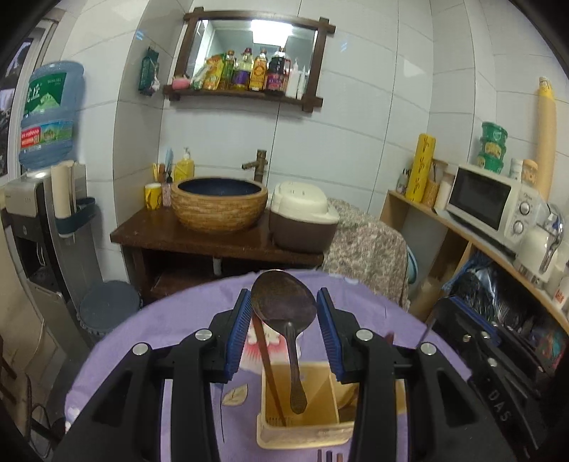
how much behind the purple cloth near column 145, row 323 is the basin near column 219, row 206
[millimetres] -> The basin near column 219, row 206 is 324 mm farther back.
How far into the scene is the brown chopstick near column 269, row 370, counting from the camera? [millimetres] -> Roughly 166 mm.
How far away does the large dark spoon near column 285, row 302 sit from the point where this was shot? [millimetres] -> Roughly 121 mm from the viewpoint.
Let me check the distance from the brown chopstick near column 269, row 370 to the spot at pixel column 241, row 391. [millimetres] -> The distance is about 166 mm.
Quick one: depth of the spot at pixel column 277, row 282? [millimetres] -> It's about 128 mm away.
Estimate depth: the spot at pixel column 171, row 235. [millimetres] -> About 689 mm from the camera.
